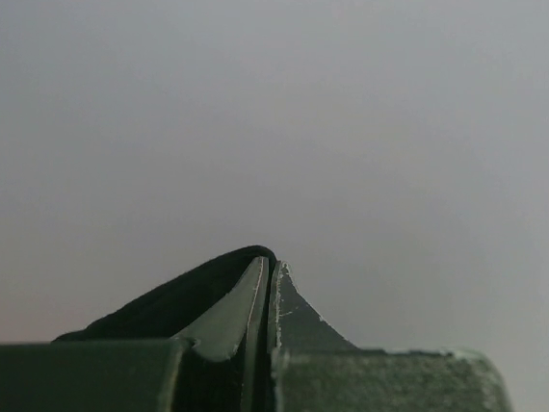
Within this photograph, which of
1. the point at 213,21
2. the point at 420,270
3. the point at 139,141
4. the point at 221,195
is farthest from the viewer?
the point at 420,270

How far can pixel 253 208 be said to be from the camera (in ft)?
1.329

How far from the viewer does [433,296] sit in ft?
1.660

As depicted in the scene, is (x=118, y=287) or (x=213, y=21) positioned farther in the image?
(x=118, y=287)

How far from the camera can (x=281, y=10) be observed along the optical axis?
31.7cm

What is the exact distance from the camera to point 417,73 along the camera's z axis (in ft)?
1.147

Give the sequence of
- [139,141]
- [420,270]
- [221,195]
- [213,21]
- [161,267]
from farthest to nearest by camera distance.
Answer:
[420,270], [161,267], [221,195], [139,141], [213,21]

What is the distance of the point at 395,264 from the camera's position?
467 millimetres

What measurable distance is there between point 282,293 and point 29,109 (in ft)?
1.088

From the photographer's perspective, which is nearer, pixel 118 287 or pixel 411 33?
pixel 411 33

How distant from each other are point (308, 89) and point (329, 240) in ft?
0.580

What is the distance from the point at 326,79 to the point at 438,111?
0.401 ft

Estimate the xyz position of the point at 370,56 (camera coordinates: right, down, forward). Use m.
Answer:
(0.088, -0.137, 0.339)

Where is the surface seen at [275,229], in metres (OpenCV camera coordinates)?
(0.002, 0.026, 0.422)

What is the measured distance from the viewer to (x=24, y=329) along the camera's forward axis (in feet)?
1.496

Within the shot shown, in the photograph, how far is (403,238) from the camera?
17.66 inches

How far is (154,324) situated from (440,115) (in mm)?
326

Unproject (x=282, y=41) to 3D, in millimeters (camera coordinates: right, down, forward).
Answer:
(7, -144, 328)

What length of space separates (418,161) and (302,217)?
0.456ft

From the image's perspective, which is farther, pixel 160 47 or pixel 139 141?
pixel 139 141

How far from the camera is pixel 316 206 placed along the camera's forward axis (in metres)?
0.413

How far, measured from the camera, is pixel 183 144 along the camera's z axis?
0.362 metres

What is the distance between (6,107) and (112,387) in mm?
382
